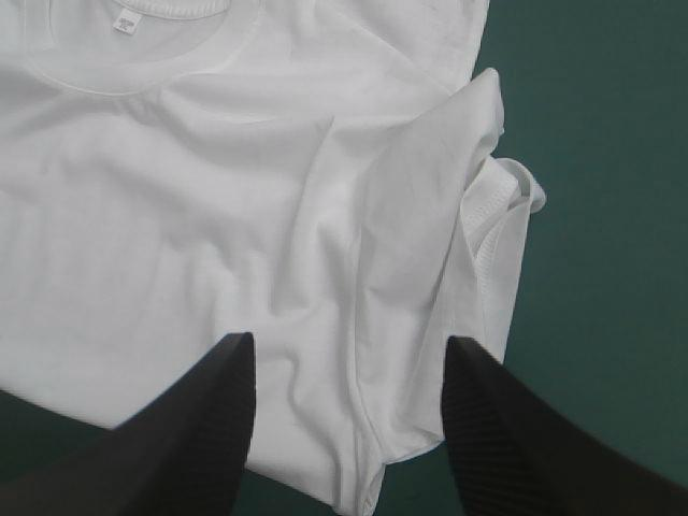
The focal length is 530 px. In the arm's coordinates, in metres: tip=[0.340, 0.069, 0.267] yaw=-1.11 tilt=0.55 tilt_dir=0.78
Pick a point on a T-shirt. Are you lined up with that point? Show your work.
T-shirt: at (273, 169)
Going straight down, the gripper lands at: (404, 340)
Offset right in the image ≈ -0.083 m
Offset up in the image ≈ 0.105 m
Image right, in the arm's axes = (cos(yaw), sin(yaw)) = (cos(-1.11), sin(-1.11)) = (0.445, -0.896)
Image up, in the arm's axes = (-sin(yaw), cos(yaw)) = (0.896, 0.445)
Move = offset right × image right + offset up × image up = -0.083 × (0.445, -0.896) + 0.105 × (0.896, 0.445) = (0.057, 0.121) m
New position = tip + move = (0.340, 0.069) + (0.057, 0.121) = (0.397, 0.190) m
Length of the move = √(0.057² + 0.121²) = 0.134 m
Lined up (within 0.02 m)? 0.134 ≥ 0.02, so no
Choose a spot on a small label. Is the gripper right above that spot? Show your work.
Small label: at (127, 20)
Going straight down, the gripper lands at: (404, 340)
Offset right in the image ≈ -0.190 m
Offset up in the image ≈ 0.211 m
Image right, in the arm's axes = (cos(yaw), sin(yaw)) = (cos(-1.11), sin(-1.11)) = (0.445, -0.896)
Image up, in the arm's axes = (-sin(yaw), cos(yaw)) = (0.896, 0.445)
Move = offset right × image right + offset up × image up = -0.190 × (0.445, -0.896) + 0.211 × (0.896, 0.445) = (0.105, 0.264) m
New position = tip + move = (0.340, 0.069) + (0.105, 0.264) = (0.445, 0.333) m
Length of the move = √(0.105² + 0.264²) = 0.284 m
Lined up (within 0.02 m)? 0.284 ≥ 0.02, so no
